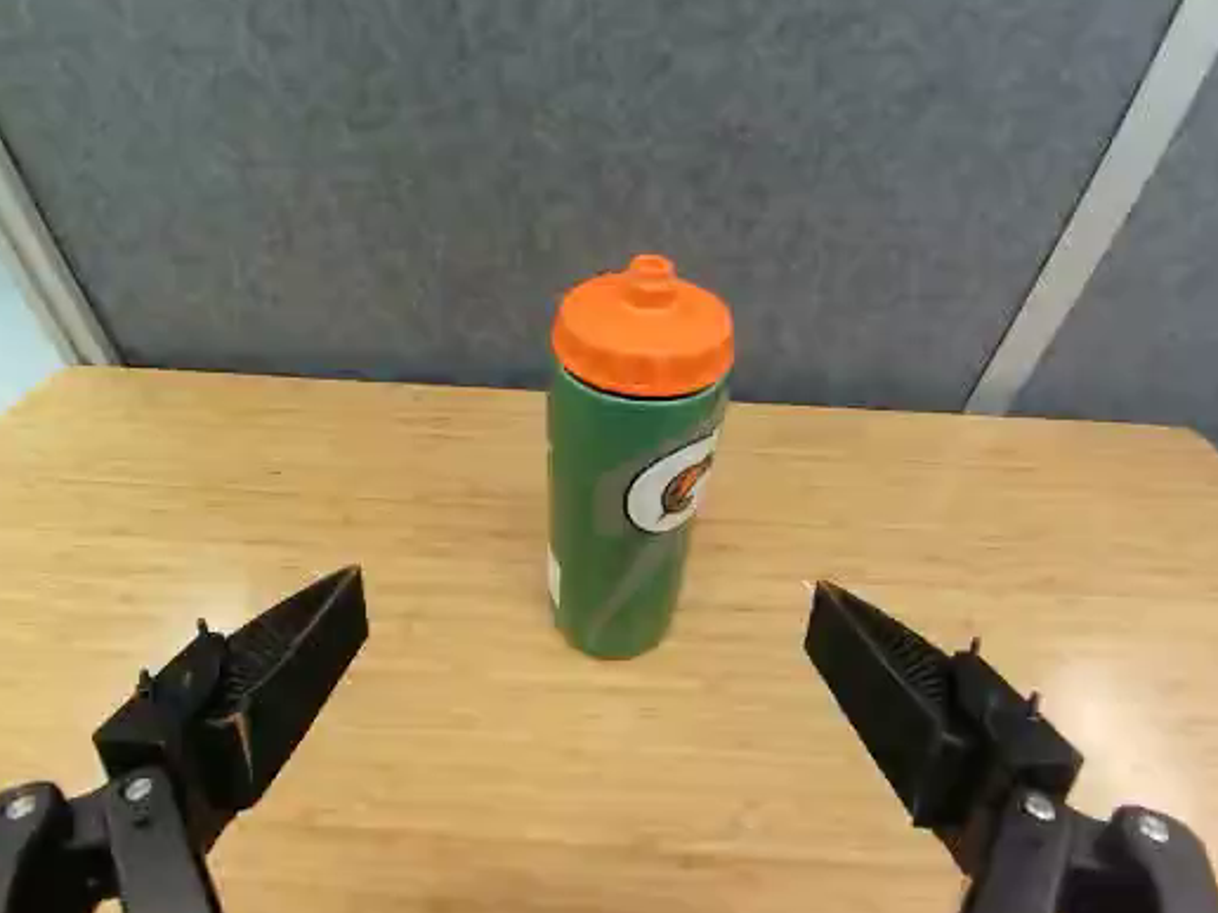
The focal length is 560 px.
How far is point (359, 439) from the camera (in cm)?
45.6
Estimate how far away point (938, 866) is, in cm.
24.7
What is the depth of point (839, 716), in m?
0.298
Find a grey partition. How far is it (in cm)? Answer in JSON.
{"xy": [374, 130], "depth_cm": 40.3}
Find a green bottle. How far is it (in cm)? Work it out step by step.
Pixel: (619, 510)
Edge pixels: (548, 454), (714, 460)
Apparent size = √((714 − 548)² + (460 − 454)²) = 166 px
Real size ≈ 6.9 cm
Distance = focal length × real size ÷ apparent size = 560 × 6.9 ÷ 166 = 23.3 cm
